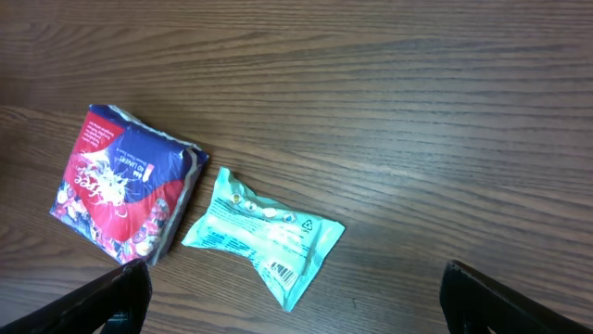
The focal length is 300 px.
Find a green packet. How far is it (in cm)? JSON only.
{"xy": [250, 226], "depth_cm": 26.3}
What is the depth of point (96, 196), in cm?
28.4
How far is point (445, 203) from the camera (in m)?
0.250
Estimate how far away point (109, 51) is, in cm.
38.0
